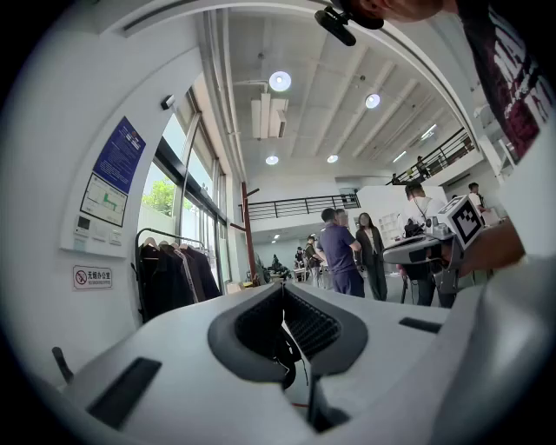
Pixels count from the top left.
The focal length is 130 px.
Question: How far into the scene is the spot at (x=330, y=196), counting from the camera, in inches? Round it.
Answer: The spot at (x=330, y=196) is at a depth of 230 in.

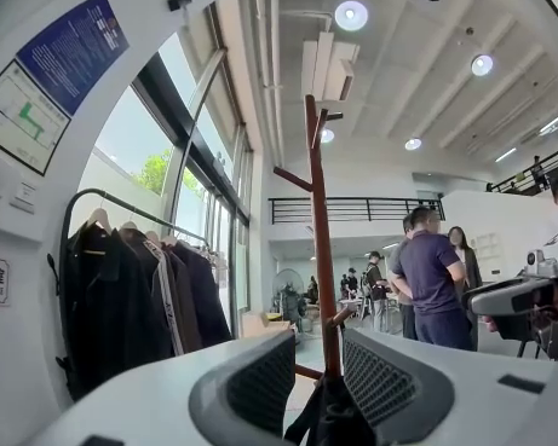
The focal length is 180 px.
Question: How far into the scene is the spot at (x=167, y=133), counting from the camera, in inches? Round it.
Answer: The spot at (x=167, y=133) is at a depth of 58 in.

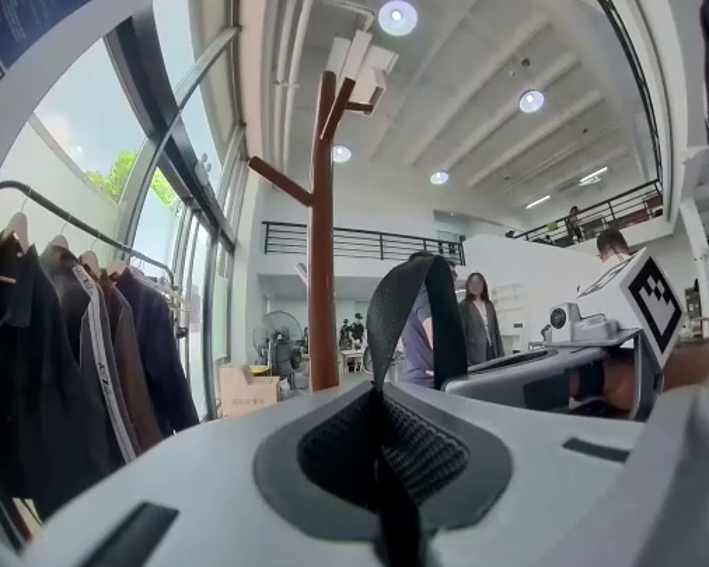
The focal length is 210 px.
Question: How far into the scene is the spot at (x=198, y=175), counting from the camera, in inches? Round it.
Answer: The spot at (x=198, y=175) is at a depth of 65 in.

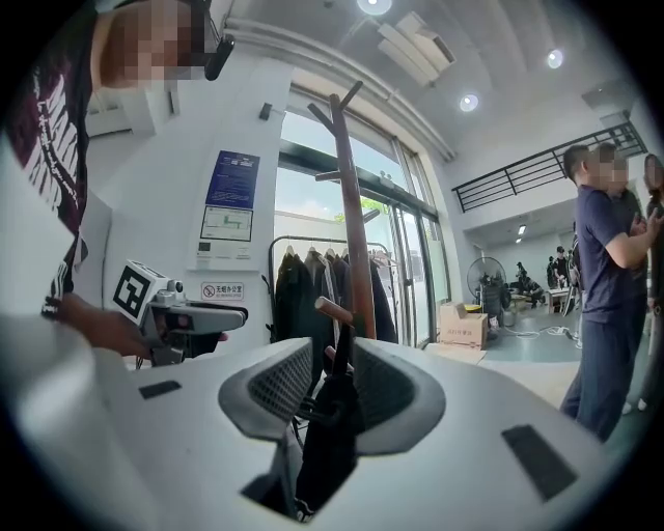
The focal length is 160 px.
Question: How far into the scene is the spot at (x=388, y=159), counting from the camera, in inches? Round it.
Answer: The spot at (x=388, y=159) is at a depth of 109 in.

